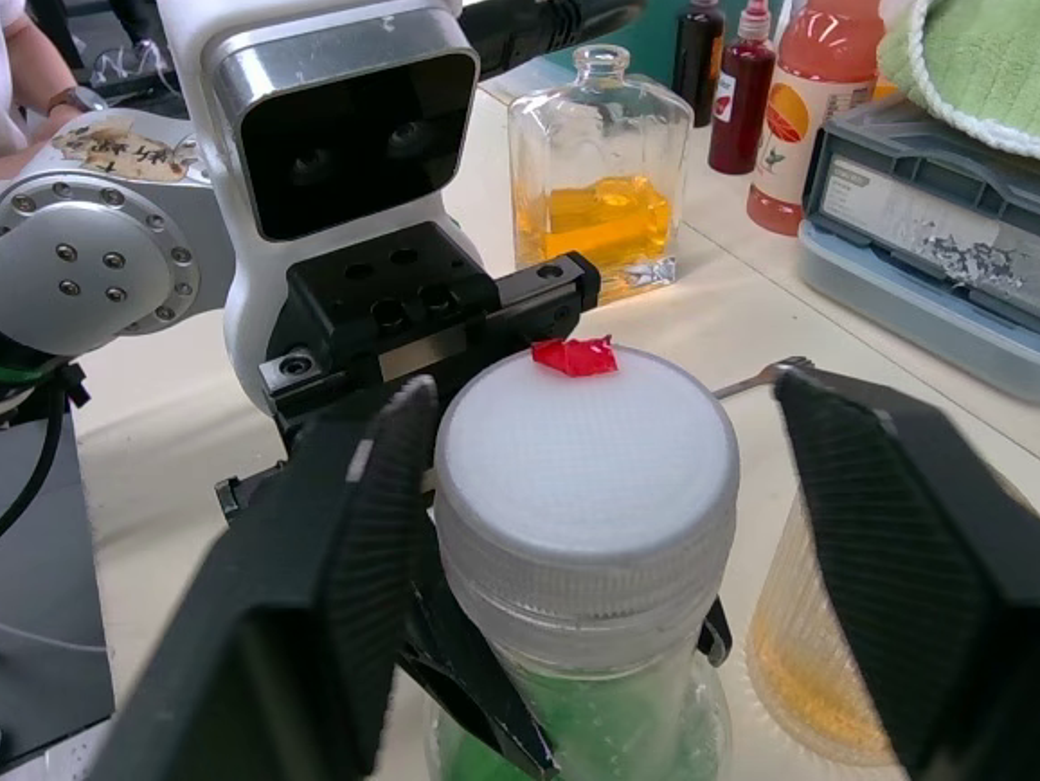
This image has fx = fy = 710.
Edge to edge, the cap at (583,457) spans 3.9 centimeters.
